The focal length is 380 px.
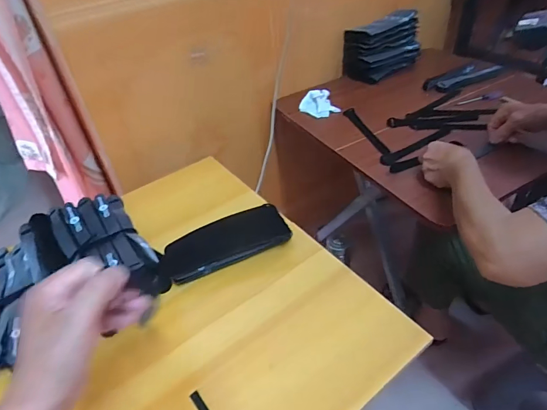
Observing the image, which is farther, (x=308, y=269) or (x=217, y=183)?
(x=217, y=183)

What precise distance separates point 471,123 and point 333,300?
0.519 metres

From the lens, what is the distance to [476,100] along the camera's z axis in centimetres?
89.6

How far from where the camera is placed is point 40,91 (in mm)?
786

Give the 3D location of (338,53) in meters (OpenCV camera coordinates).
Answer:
(0.172, -0.403, 1.010)

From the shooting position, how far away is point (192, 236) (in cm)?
64.6

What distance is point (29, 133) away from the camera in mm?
915

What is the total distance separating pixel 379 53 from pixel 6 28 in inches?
32.13

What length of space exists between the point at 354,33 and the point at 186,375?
2.909 ft

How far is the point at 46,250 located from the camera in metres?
0.580

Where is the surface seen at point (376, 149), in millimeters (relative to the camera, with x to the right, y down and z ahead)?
(211, -114, 787)

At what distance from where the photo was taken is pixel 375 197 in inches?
35.92

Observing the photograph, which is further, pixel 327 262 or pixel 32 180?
pixel 32 180

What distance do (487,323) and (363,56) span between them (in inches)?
30.41

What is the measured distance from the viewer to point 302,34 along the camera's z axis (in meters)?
0.914

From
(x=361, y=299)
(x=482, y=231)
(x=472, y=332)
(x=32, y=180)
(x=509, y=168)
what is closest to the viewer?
(x=482, y=231)

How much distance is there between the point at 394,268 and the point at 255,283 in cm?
51.3

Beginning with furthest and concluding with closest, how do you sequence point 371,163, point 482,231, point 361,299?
point 371,163 → point 361,299 → point 482,231

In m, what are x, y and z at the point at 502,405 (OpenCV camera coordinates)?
(0.518, 0.454, 0.867)

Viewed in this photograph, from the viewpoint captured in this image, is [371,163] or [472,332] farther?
[472,332]

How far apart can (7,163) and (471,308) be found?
193.2cm

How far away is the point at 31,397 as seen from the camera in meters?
0.272

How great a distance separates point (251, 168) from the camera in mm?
1021
